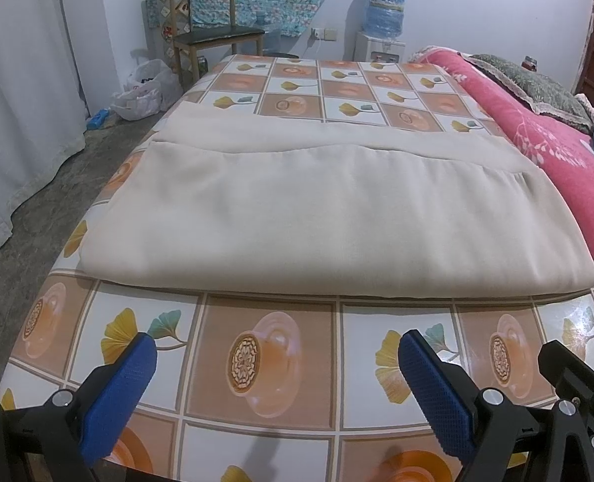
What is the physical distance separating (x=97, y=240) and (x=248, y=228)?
127 millimetres

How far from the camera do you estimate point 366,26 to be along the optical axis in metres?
1.56

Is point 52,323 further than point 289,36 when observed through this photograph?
No

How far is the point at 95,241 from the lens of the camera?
0.687 ft

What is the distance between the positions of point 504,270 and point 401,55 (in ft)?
6.43

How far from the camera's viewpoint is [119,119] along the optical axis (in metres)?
1.44

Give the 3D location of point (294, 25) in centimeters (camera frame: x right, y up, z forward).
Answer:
(0.7, 141.4, 164.4)

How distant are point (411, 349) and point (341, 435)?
102 millimetres

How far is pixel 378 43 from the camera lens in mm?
1574

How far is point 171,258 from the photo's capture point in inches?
8.17

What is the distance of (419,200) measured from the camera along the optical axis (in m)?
0.23

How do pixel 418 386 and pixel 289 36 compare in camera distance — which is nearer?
pixel 418 386

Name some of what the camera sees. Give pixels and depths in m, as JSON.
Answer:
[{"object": "cloth", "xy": [325, 219], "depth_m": 0.220}, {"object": "desk", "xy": [271, 412], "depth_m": 0.168}]

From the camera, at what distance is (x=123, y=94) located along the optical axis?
1325 millimetres

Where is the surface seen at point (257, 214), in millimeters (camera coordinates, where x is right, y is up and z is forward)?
(-30, 20, 227)

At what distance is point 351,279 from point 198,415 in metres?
0.14

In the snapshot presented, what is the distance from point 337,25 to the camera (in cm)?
167.9

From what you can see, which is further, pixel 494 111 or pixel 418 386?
pixel 494 111
